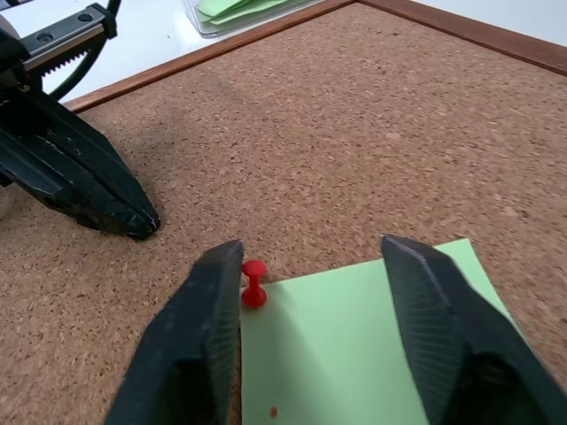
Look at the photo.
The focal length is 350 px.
**Question:** Which object has the greater depth, pixel (17, 363) or pixel (361, 157)? Answer in a sentence.
**Answer:** Between pixel (361, 157) and pixel (17, 363), the one that lies farther from the camera is pixel (361, 157).

**Question:** Where in the image do you see a green note, and how far from the camera (in inches)? If something is missing from the image, reply 'skip'.
**Answer:** (353, 346), 3.6 inches

**Question:** Is there a red pushpin in view? Yes or no?
**Answer:** yes

**Question:** Could you estimate how far pixel (284, 349) is from the camera in inches? Answer in a sentence.
**Answer:** The depth at pixel (284, 349) is 3.7 inches.

